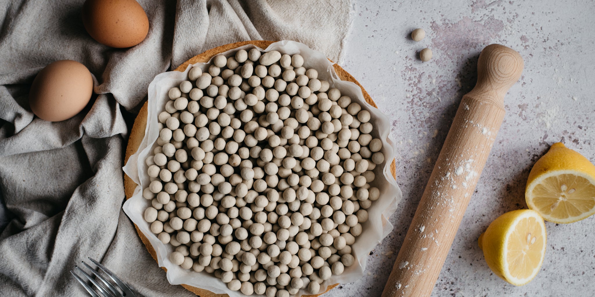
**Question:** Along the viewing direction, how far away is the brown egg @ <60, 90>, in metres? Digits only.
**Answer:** 0.338

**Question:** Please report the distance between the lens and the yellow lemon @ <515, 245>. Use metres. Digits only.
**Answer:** 0.369

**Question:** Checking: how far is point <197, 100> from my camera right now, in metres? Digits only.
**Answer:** 0.362

